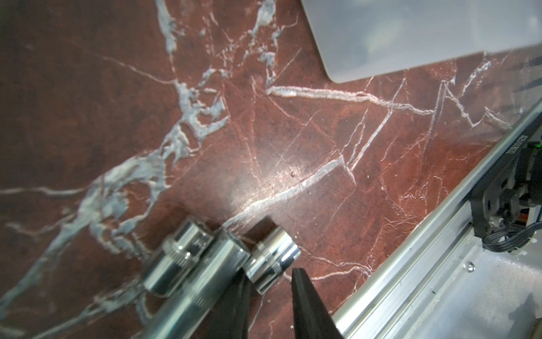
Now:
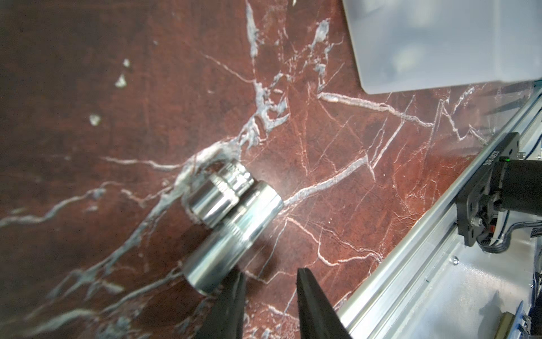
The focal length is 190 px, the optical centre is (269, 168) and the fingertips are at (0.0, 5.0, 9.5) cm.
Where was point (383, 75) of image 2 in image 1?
[351, 60]
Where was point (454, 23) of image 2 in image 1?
out of view
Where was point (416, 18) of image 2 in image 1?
out of view
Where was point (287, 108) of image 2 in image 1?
[225, 109]
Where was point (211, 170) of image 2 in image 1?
[126, 191]
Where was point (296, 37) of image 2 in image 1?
[230, 23]
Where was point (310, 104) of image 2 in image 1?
[256, 102]
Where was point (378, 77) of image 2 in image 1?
[344, 63]
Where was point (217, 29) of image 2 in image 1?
[115, 23]
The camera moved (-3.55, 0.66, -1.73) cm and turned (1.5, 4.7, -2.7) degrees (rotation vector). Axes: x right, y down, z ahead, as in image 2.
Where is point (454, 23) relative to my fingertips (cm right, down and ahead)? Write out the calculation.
In image 1: out of view, so can't triangulate
Depth by eye: about 7.5 cm
Right of the camera: about 7.4 cm
Down from the camera: about -5.4 cm
Offset = (right, down, depth) - fingertips = (7.4, -5.4, 7.5) - (0.0, 5.0, 9.5) = (7.4, -10.4, -2.0) cm
Is that point where the fingertips would close? no
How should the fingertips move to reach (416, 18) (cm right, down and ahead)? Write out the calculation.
In image 1: out of view, so can't triangulate
Depth by eye: about 8.5 cm
Right of the camera: about 6.6 cm
Down from the camera: about -6.3 cm
Offset = (right, down, depth) - fingertips = (6.6, -6.3, 8.5) - (0.0, 5.0, 9.5) = (6.6, -11.3, -1.0) cm
Is that point where the fingertips would close? no
